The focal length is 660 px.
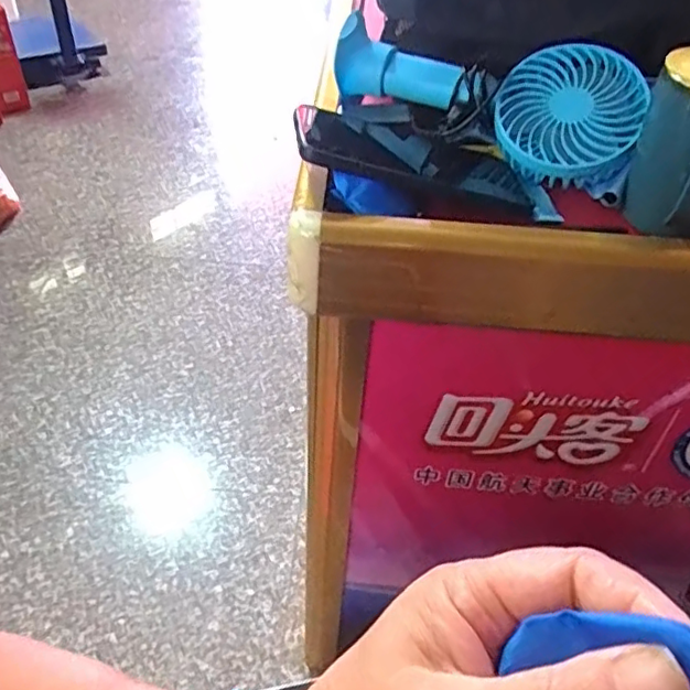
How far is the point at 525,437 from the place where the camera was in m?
0.525

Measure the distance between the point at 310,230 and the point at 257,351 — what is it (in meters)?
0.881

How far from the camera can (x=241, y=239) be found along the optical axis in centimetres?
146.0

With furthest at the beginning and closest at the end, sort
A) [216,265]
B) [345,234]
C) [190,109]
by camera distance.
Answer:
[190,109]
[216,265]
[345,234]

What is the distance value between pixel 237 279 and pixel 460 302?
3.382ft

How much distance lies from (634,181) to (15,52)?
174.0cm

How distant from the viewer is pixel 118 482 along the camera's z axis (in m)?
1.042

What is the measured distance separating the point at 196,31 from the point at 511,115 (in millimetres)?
2149

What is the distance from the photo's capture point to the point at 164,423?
1.125m

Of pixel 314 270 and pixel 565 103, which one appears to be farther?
pixel 565 103

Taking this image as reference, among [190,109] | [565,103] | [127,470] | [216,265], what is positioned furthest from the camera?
[190,109]

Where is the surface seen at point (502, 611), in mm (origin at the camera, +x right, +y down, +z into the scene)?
(44, 74, 186)

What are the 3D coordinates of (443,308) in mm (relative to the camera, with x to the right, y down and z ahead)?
(62, -23, 416)

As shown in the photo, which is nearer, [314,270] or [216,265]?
[314,270]

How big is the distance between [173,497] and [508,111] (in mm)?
794

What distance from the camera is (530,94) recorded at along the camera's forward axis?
0.464 m

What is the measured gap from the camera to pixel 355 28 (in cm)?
47.4

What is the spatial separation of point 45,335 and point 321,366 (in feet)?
3.025

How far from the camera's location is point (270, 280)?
1385 mm

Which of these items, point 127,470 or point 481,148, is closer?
point 481,148

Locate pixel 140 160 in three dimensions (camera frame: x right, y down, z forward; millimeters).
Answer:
(-508, -459, 1625)

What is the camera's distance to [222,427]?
3.710ft

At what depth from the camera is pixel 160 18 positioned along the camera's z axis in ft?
7.041
